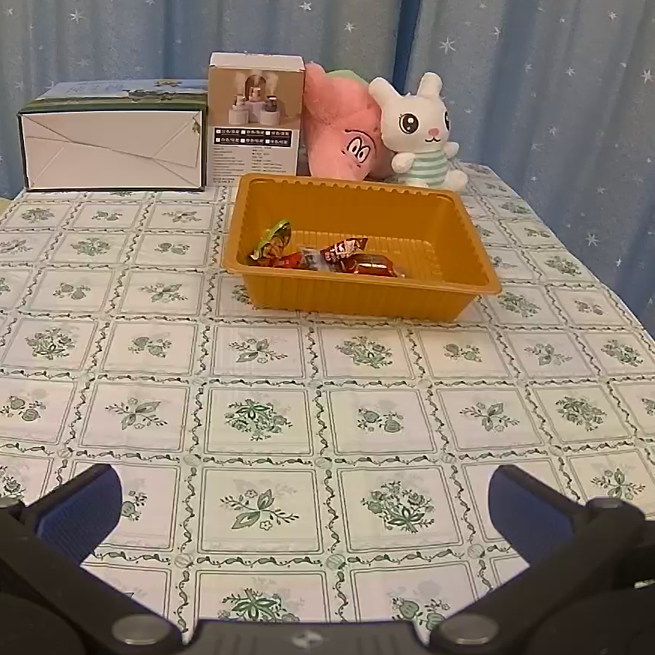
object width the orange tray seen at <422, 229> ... 27 centimeters
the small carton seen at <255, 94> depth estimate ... 72 centimeters
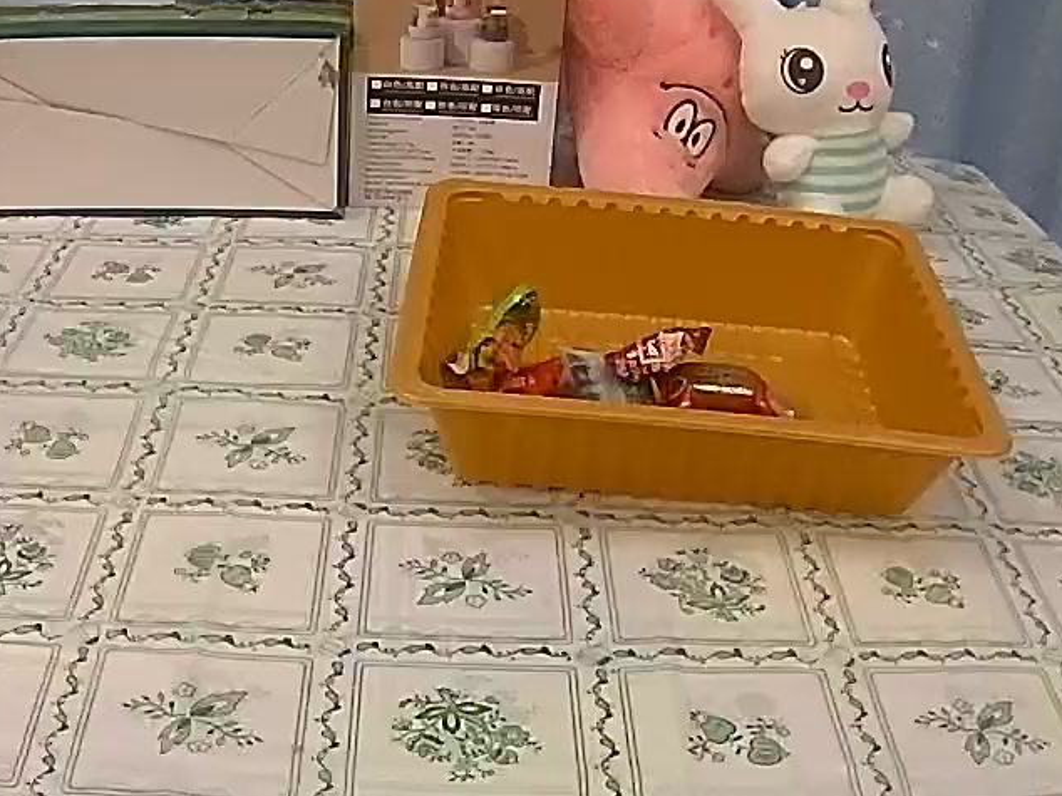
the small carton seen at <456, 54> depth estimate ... 74 centimeters
